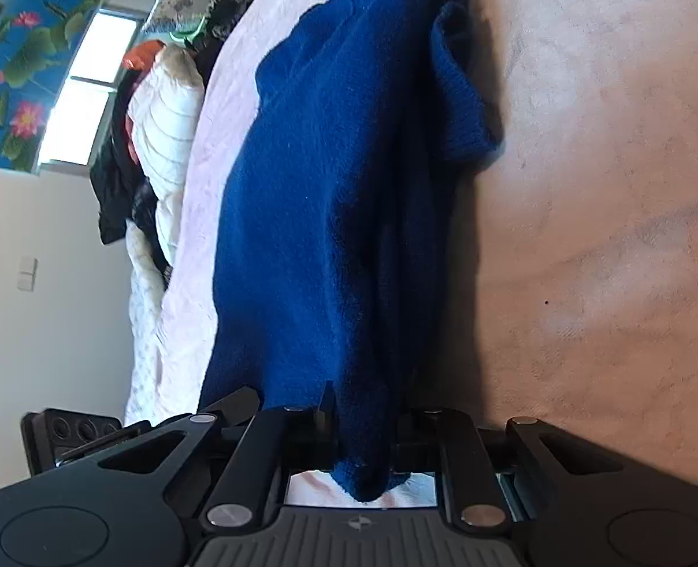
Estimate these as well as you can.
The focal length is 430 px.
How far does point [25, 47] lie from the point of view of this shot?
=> ~166.6 centimeters
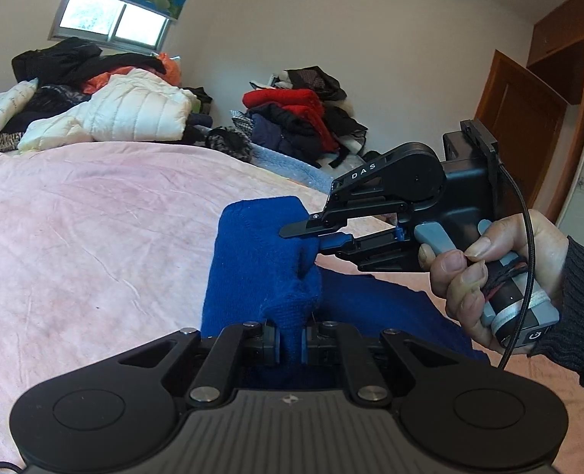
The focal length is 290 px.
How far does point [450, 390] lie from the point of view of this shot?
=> ~5.5 centimeters
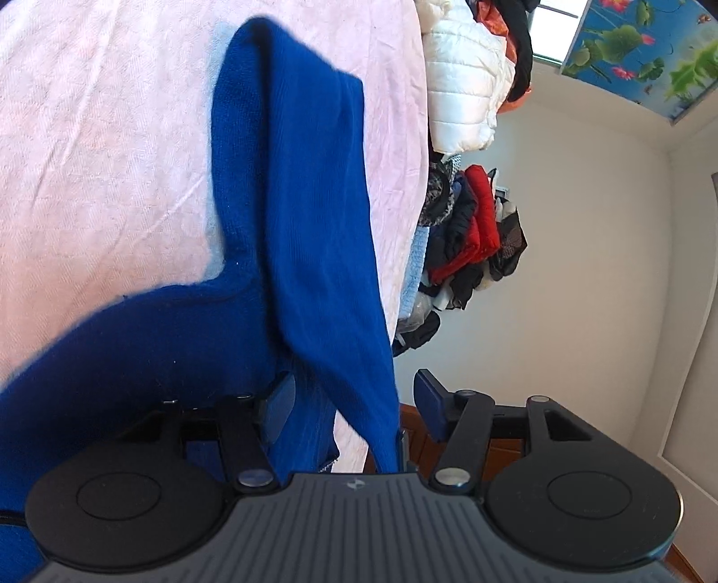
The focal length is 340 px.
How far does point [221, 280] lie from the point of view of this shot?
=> ~12.9 centimeters
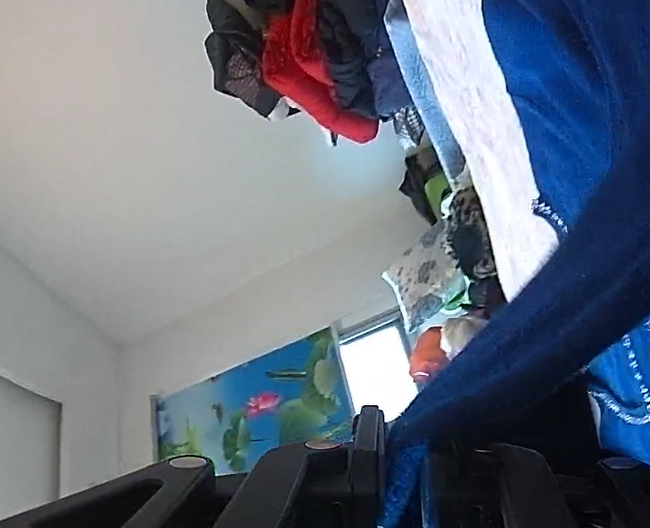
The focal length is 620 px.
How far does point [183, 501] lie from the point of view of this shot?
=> ~8.1 centimeters
